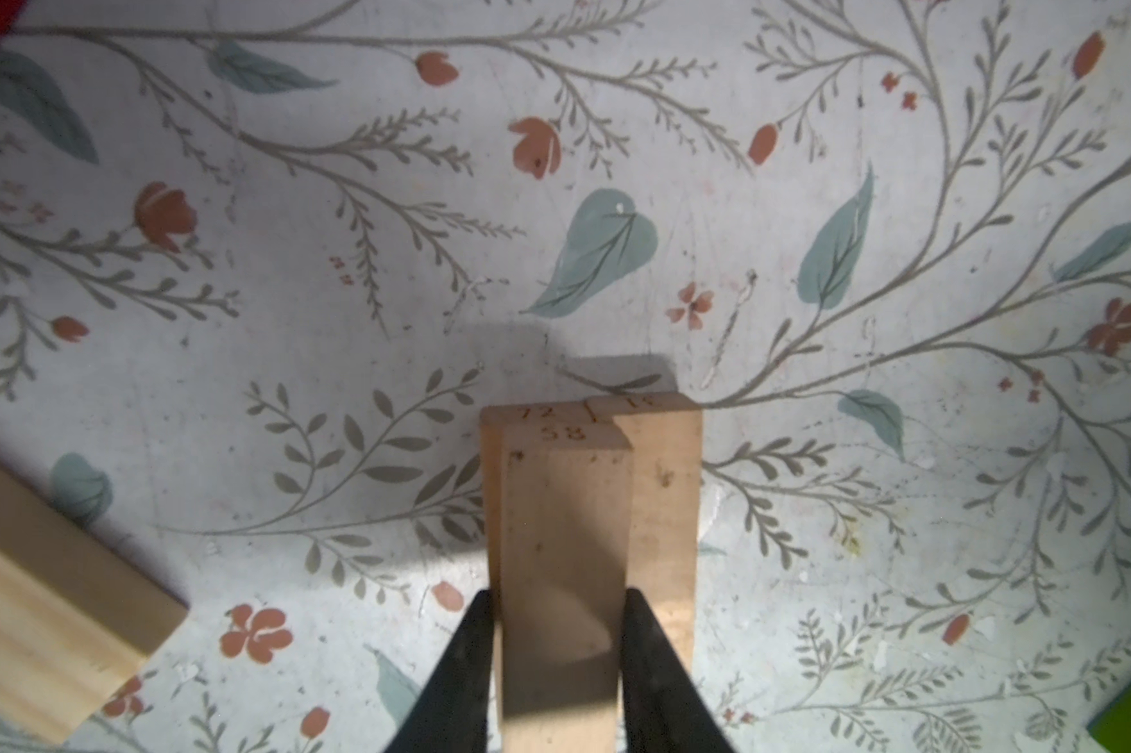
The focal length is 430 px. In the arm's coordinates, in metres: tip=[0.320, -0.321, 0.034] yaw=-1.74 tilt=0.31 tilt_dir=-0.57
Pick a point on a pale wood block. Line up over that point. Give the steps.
Pale wood block: pixel (57, 620)
Where the gripper would land: (553, 619)
Error right in the image ≈ -0.101 m
Error up in the image ≈ 0.004 m
Image right, in the arm's axes = (cos(yaw), sin(yaw)) = (cos(-1.74), sin(-1.74)) = (-0.168, -0.986)
Image up, in the arm's axes = (-sin(yaw), cos(yaw)) = (0.986, -0.168)
Move = error right × image right + error up × image up = -0.101 × (-0.168, -0.986) + 0.004 × (0.986, -0.168) = (0.021, 0.099) m
Target = tip + move = (0.320, -0.321) + (0.021, 0.099) = (0.341, -0.222) m
Distance to move = √(0.021² + 0.099²) = 0.101 m
Lined up to begin with (within 0.02 m)? 0.101 ≥ 0.02, so no
